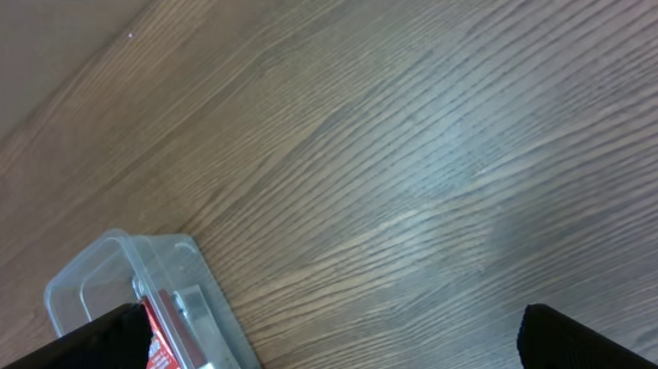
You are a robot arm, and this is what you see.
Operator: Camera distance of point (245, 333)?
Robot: 429 millimeters or so.
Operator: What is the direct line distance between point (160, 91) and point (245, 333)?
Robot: I'd say 307 millimeters.
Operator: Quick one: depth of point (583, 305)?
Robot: Close to 312 millimeters.
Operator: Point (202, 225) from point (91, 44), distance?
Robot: Roughly 290 millimeters in a straight line.
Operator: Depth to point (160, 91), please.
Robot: 476 millimeters or so.
